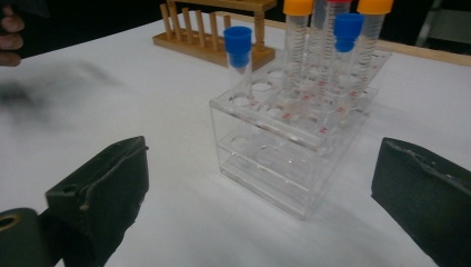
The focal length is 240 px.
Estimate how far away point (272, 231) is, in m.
0.166
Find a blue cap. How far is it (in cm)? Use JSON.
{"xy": [349, 21], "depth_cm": 13.9}
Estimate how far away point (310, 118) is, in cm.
14.8
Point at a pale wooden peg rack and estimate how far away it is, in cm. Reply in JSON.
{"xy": [193, 42], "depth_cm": 41.7}
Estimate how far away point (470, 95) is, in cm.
27.4
